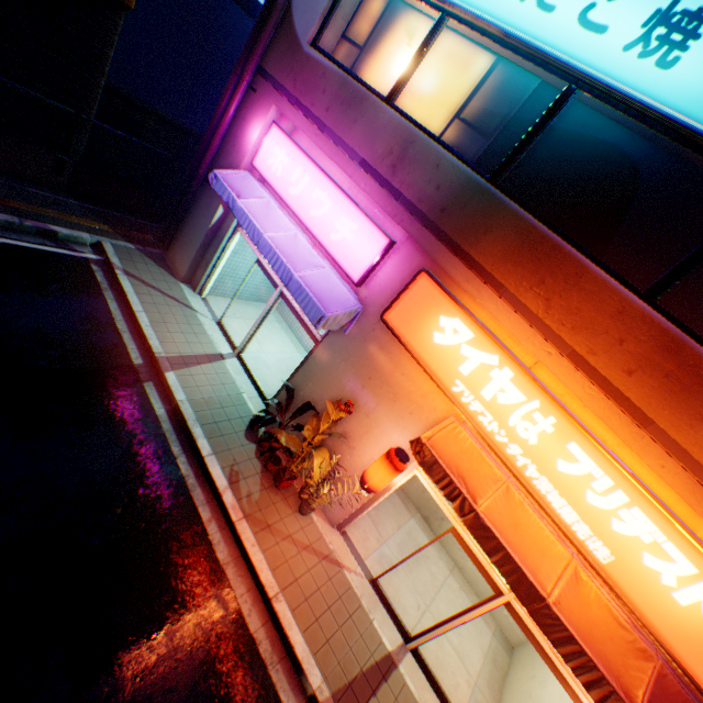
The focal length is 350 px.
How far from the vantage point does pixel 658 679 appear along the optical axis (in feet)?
14.3

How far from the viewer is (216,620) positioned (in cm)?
530

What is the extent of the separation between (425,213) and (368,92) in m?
2.79

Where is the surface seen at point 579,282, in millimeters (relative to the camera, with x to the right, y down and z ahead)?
(3098, -933, 4777)

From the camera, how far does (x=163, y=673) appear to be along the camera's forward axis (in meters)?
4.54

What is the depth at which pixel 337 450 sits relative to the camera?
7.46 metres

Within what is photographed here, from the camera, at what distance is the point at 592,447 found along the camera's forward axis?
4.79m

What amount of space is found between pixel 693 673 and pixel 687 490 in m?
2.23

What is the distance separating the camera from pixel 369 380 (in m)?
7.01

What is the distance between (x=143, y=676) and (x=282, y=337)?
340 inches

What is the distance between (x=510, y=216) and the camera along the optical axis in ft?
17.3

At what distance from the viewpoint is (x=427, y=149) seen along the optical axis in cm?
600

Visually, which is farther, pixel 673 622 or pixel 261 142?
pixel 261 142

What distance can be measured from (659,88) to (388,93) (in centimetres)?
416

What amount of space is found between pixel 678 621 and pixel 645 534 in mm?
1018

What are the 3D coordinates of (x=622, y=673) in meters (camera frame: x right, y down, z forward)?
(3.32, 3.96, 4.31)

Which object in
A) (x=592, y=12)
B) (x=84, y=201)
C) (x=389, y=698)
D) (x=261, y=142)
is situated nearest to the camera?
(x=592, y=12)

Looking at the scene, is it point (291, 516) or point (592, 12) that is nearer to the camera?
point (592, 12)

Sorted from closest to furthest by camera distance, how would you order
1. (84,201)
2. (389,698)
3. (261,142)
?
(389,698)
(261,142)
(84,201)

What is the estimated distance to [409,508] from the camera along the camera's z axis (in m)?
9.60

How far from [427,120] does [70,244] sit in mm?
9049

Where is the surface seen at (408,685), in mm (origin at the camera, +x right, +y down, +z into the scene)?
(992, 5865, 6164)

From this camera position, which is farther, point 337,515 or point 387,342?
point 337,515
